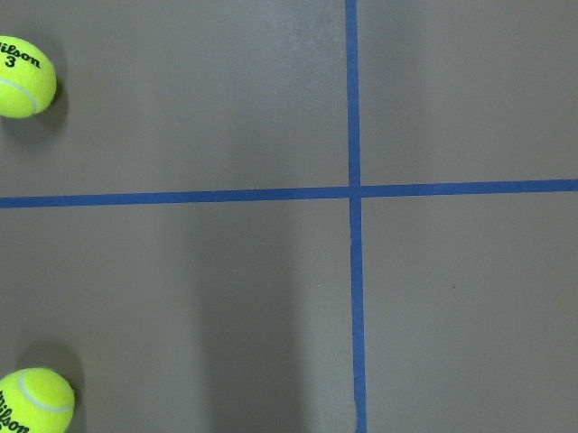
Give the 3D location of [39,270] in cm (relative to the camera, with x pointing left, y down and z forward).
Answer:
(23.5, 5.2, 39.1)

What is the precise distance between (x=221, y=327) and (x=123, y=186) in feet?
0.519

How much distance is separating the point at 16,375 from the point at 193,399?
14.8cm

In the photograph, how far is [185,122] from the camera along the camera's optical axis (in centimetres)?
38.1

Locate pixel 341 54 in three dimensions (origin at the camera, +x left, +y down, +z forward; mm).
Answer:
(-47, -142, 369)

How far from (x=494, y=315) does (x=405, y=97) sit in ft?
0.659

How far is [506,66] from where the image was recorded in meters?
0.355

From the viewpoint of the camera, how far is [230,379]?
1.220 ft

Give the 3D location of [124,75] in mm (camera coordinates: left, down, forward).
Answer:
(154, -130, 388)

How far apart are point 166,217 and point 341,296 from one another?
0.173m

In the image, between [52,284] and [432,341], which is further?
[52,284]

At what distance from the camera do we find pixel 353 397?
1.186 ft

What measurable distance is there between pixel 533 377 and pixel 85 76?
481mm

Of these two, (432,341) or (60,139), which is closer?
(432,341)

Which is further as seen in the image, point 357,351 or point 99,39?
point 99,39

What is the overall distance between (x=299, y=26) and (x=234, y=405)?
0.344 m

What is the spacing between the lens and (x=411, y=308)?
35.8 cm

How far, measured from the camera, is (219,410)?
37.2 centimetres

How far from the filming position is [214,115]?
37.9cm

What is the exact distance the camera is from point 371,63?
1.201 feet

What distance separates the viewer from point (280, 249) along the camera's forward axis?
0.370 metres
